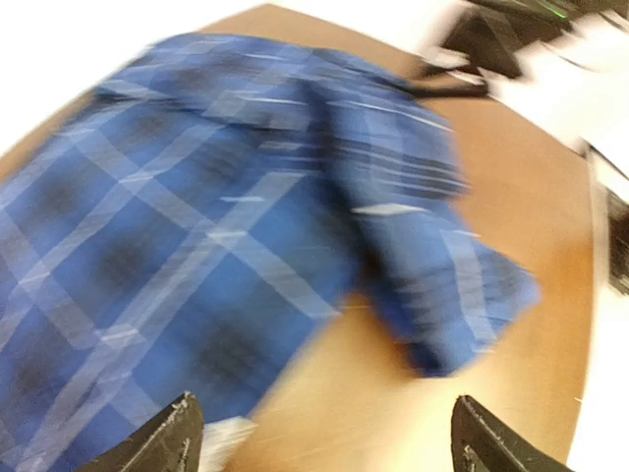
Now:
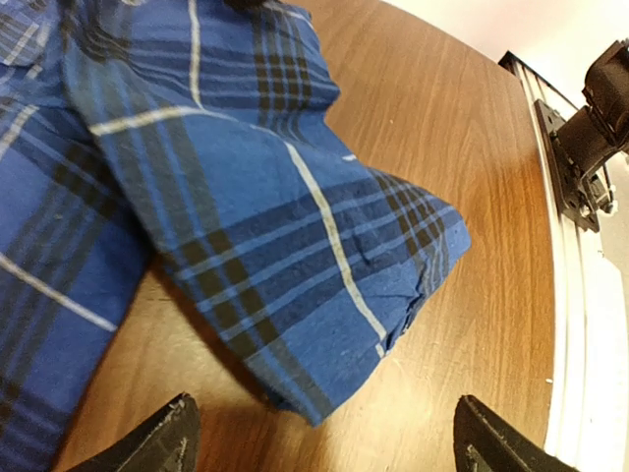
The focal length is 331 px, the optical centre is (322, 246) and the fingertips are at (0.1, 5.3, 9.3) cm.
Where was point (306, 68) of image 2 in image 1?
[450, 171]
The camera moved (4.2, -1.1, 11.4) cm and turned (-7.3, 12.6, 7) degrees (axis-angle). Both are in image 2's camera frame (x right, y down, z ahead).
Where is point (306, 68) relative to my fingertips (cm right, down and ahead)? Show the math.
In image 1: (450, 171)
Lens distortion: too large to triangulate
Depth ≈ 18.4 cm
Right of the camera ≈ -1.0 cm
Down from the camera ≈ -11.0 cm
Offset = (right, down, depth) - fingertips = (-1.0, -11.0, 18.4) - (0.1, 5.3, 9.3) = (-1.1, -16.3, 9.1) cm
Between the fingers? no
